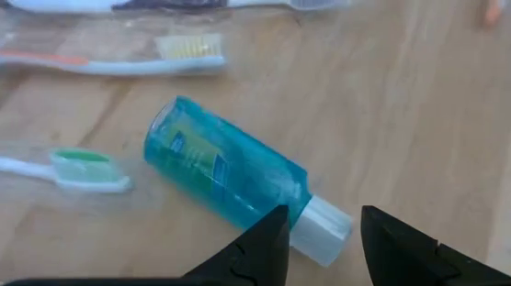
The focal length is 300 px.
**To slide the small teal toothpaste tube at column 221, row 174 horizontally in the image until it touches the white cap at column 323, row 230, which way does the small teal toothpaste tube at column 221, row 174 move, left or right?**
Right

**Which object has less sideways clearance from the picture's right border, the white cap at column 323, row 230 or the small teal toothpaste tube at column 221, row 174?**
The white cap

